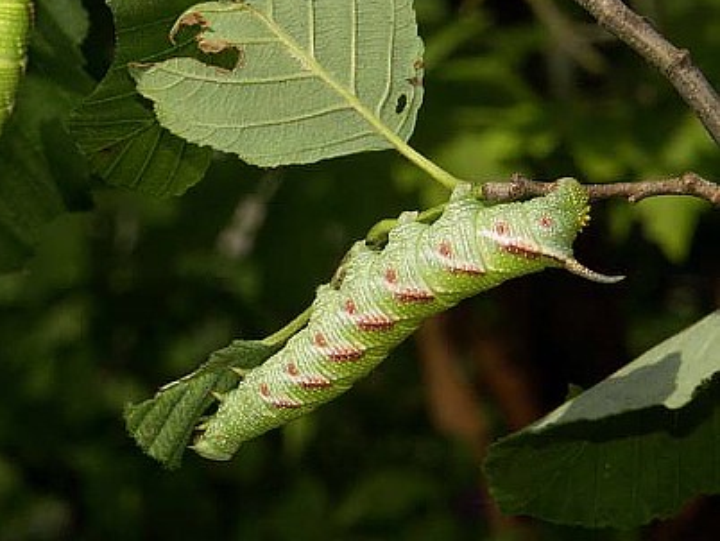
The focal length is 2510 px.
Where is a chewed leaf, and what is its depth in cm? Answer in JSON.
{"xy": [292, 56], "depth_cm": 32.6}
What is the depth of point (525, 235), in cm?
30.5
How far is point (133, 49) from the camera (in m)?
0.33
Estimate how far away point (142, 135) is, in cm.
34.6
